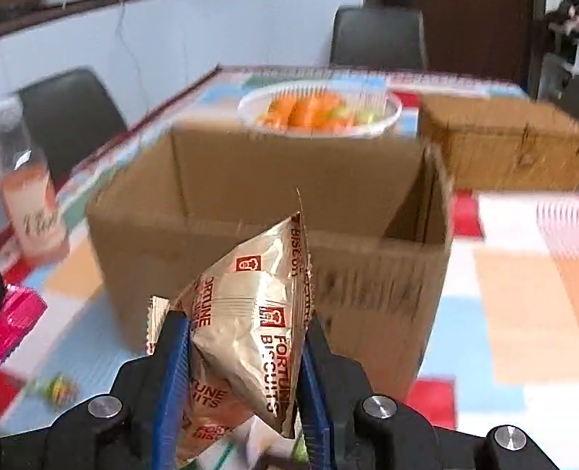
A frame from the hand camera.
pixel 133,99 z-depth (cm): 167
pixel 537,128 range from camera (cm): 54
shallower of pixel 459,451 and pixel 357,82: pixel 459,451
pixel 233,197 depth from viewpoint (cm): 41
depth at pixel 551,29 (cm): 182
